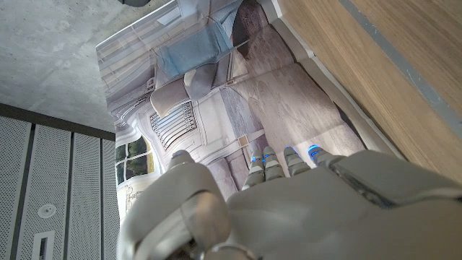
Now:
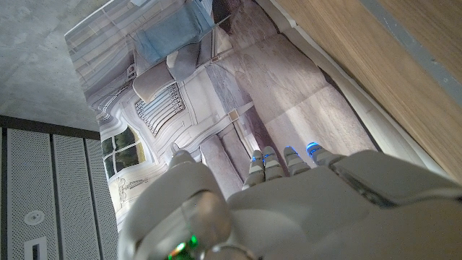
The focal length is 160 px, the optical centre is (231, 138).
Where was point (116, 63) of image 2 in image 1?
[138, 75]
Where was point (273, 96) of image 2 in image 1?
[285, 127]
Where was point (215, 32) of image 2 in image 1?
[233, 55]
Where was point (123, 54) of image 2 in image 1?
[145, 67]
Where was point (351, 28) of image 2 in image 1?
[371, 71]
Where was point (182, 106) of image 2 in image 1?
[194, 125]
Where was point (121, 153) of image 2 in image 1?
[132, 161]
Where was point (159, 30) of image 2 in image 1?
[180, 48]
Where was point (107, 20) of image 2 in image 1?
[135, 36]
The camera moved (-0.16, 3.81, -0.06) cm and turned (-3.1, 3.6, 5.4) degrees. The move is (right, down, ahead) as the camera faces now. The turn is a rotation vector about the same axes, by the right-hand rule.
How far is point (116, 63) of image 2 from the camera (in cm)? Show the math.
In image 1: (138, 75)
Lens distortion: small, but non-square pixels can throw off triangulation
Estimated depth ≈ 76.0 cm
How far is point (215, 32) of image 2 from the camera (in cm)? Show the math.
In image 1: (233, 55)
Lens distortion: small, but non-square pixels can throw off triangulation
Estimated depth ≈ 56.0 cm
